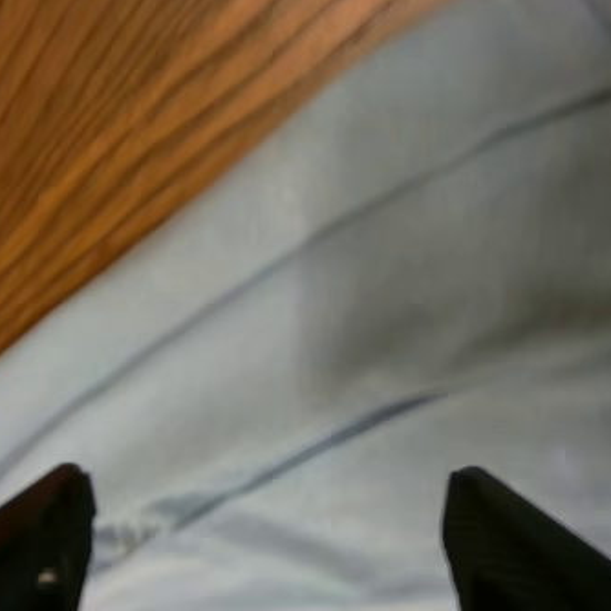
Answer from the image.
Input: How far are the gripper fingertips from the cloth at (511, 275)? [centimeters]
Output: 8.8
